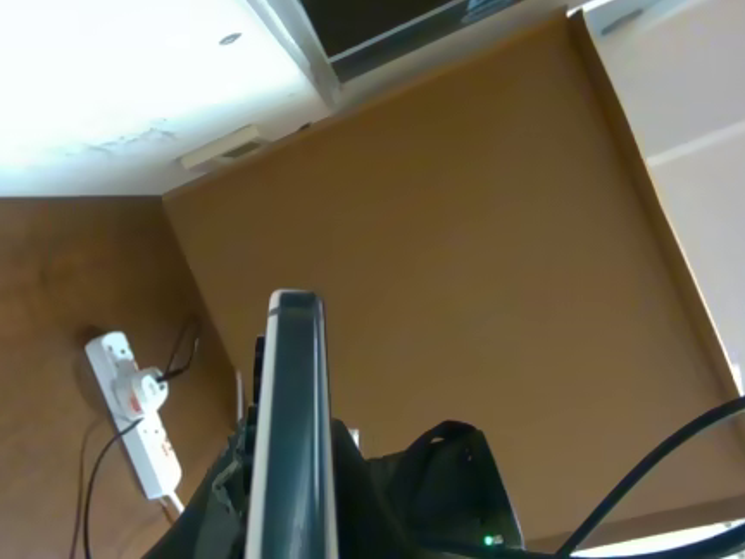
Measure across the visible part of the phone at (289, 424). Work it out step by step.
Actual span ~ 1.0 cm
Edges: (256, 424), (330, 424)
Apparent span = 330 - 256 = 74 px
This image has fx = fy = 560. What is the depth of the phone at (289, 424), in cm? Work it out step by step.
Depth = focal length * actual span / apparent span = 560 * 1.0 / 74 = 7.6 cm
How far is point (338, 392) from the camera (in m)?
1.038
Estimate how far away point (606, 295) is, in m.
0.936
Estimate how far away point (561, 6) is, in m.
0.923
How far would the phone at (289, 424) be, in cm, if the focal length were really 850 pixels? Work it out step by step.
Depth = focal length * actual span / apparent span = 850 * 1.0 / 74 = 11.5 cm
